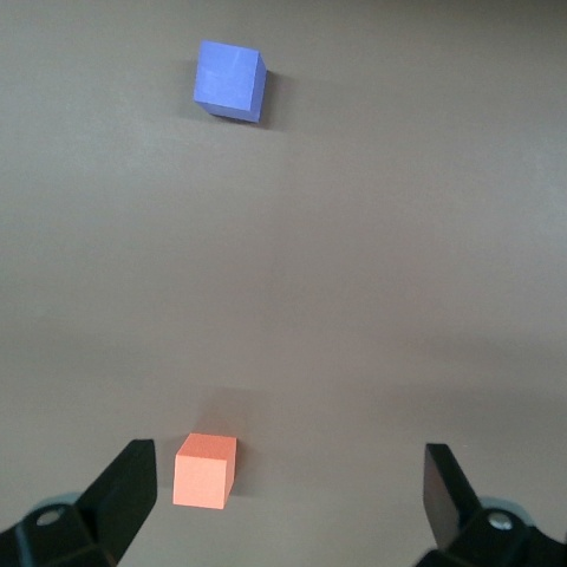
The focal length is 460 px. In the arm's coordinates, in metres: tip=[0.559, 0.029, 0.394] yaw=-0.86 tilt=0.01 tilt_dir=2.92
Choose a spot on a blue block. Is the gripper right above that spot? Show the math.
Blue block: at (230, 76)
Spot straight below the gripper: (316, 294)
Error right in the image ≈ -0.081 m
Error up in the image ≈ 0.234 m
Image right, in the arm's axes = (cos(yaw), sin(yaw)) = (cos(-0.86), sin(-0.86)) = (0.652, -0.758)
Image up, in the arm's axes = (-sin(yaw), cos(yaw)) = (0.758, 0.652)
Move = error right × image right + error up × image up = -0.081 × (0.652, -0.758) + 0.234 × (0.758, 0.652) = (0.125, 0.214) m
Goal = tip + move = (0.559, 0.029) + (0.125, 0.214) = (0.684, 0.243) m
Length of the move = √(0.125² + 0.214²) = 0.248 m
Lined up (within 0.02 m)? 0.248 ≥ 0.02, so no
